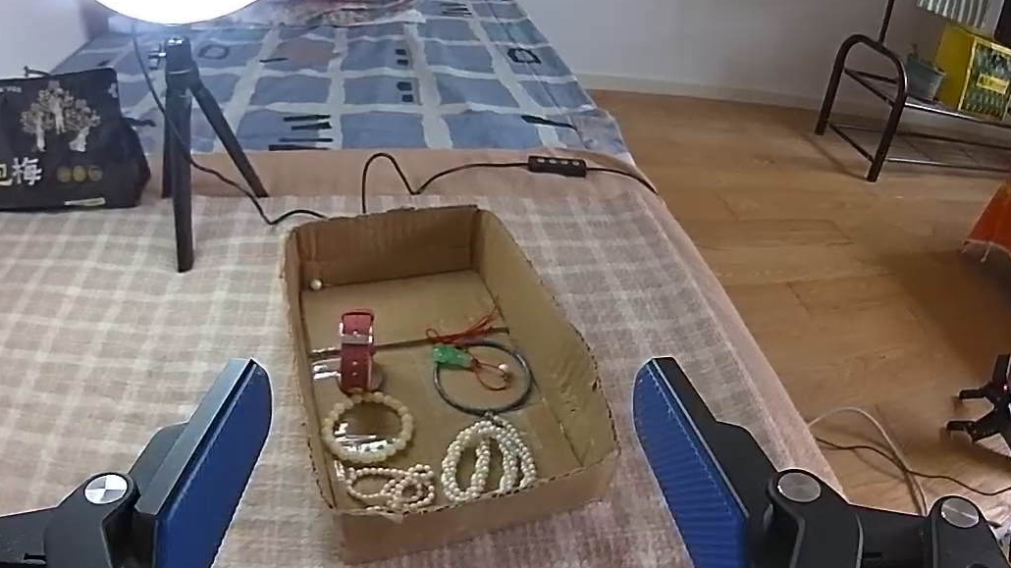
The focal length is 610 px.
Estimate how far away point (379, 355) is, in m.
0.43
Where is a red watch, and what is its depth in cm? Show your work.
Location: (357, 340)
Opposite edges: (355, 309), (357, 391)
Span in the image = √((357 − 355)² + (391 − 309)²) = 82 px
Actual span ≈ 5.3 cm
Depth = focal length × actual span ÷ span in the image = 610 × 5.3 ÷ 82 = 39.4 cm
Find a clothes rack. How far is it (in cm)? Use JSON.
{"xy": [881, 83], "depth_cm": 155.8}
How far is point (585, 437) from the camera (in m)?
0.35
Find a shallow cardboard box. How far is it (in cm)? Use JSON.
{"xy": [428, 269], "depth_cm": 51.1}
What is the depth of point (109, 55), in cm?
103.5
